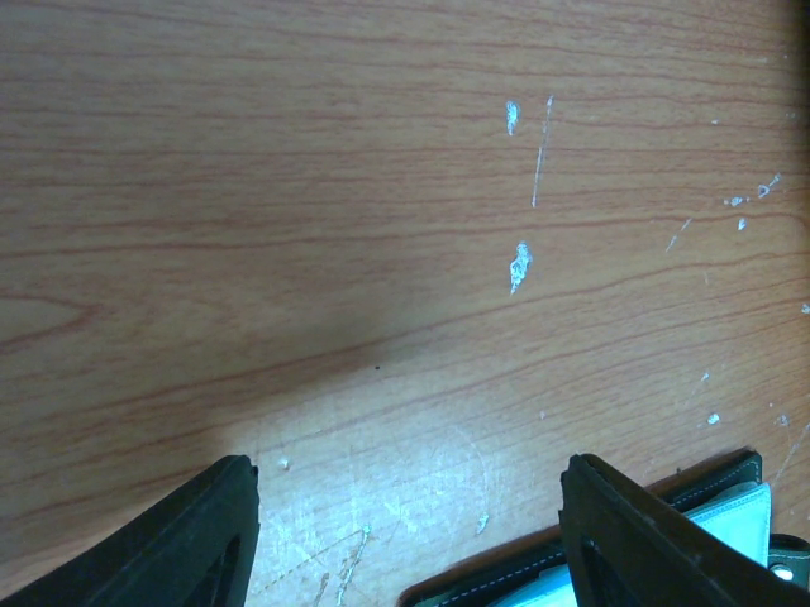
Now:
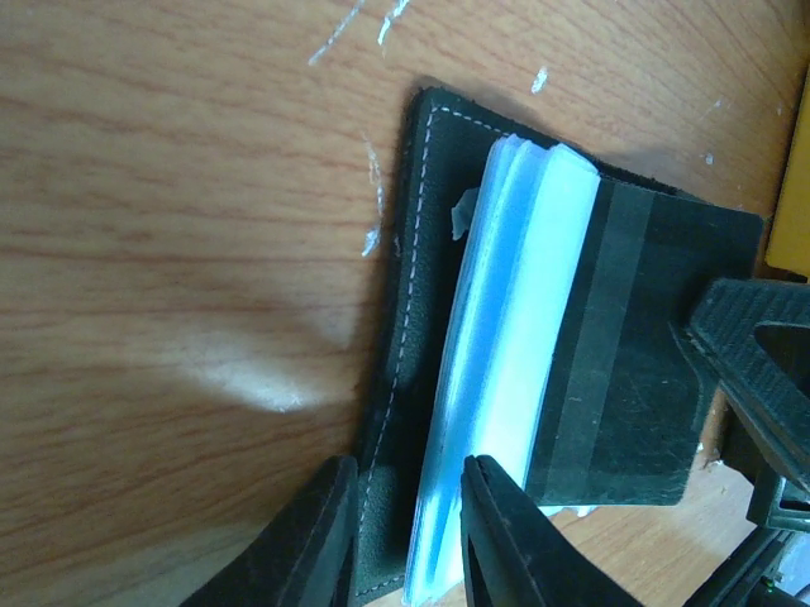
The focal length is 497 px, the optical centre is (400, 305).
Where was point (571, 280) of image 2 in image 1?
out of view
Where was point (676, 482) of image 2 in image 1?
out of view
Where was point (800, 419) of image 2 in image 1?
out of view
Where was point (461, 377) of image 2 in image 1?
out of view
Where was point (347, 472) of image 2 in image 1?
on the gripper
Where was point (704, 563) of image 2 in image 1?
out of view
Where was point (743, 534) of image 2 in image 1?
out of view
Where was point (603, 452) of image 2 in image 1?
out of view
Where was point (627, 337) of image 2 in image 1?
out of view
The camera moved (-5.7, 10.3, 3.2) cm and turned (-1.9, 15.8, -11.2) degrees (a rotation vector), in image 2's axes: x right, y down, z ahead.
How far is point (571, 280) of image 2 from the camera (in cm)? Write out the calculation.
In image 1: out of view, so can't triangulate
Depth: about 11.1 cm
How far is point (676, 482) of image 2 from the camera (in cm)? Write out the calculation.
In image 1: out of view, so can't triangulate
Depth: about 14.8 cm
